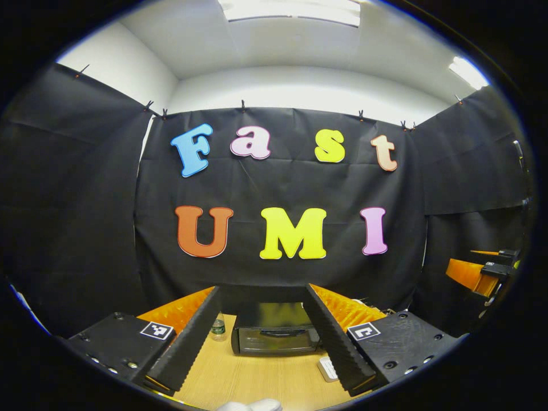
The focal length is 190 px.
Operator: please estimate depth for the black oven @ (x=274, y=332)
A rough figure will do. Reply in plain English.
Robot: Measured from the camera, the black oven @ (x=274, y=332) is 39 centimetres away.
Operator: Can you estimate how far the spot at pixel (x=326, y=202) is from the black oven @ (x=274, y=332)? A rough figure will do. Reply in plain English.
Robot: Measured in 3D, the distance from the black oven @ (x=274, y=332) to the spot at pixel (x=326, y=202) is 72 centimetres.
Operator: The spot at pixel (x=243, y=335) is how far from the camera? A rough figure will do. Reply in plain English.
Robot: The estimated depth of the spot at pixel (x=243, y=335) from the camera is 39 centimetres.
